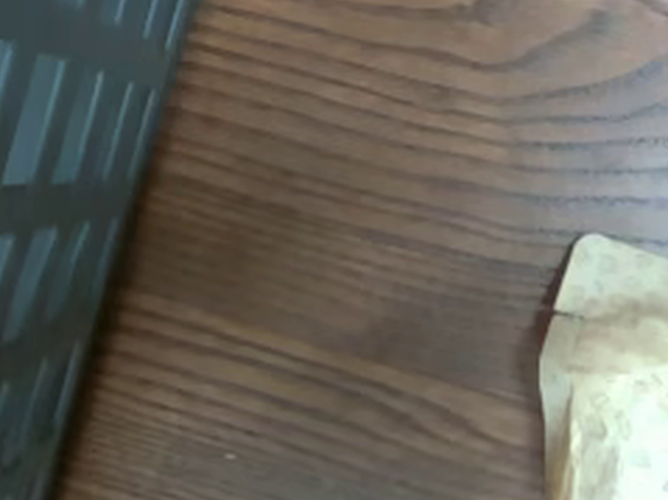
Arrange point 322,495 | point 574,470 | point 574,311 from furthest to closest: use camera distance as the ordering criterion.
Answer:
1. point 322,495
2. point 574,311
3. point 574,470

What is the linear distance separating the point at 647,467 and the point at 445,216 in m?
0.092

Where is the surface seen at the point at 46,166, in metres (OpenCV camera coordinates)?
(-0.067, -0.020, 0.212)

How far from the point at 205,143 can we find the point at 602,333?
0.136m

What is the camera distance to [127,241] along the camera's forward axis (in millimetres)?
300

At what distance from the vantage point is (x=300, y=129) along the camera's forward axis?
28.7cm

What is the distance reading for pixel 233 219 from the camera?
0.292 metres

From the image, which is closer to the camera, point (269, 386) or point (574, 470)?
point (574, 470)

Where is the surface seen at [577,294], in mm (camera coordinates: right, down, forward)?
(73, 13, 270)

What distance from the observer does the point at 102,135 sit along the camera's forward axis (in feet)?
0.801

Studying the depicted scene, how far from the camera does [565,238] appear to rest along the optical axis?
0.273 metres

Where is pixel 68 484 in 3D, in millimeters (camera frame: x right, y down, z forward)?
(-88, 78, 308)

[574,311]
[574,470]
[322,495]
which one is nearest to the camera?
[574,470]

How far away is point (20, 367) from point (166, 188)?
8.0cm

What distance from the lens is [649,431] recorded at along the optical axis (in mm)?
242

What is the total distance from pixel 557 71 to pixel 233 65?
0.102 m

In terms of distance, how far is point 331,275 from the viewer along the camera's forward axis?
0.287 meters

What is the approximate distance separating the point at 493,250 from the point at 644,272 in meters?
0.045

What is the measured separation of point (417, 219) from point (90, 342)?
11.2cm

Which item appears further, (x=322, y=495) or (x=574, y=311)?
(x=322, y=495)

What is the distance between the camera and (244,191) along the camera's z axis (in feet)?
0.955

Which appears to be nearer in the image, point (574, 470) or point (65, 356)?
point (574, 470)

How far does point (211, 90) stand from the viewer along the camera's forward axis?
0.957ft
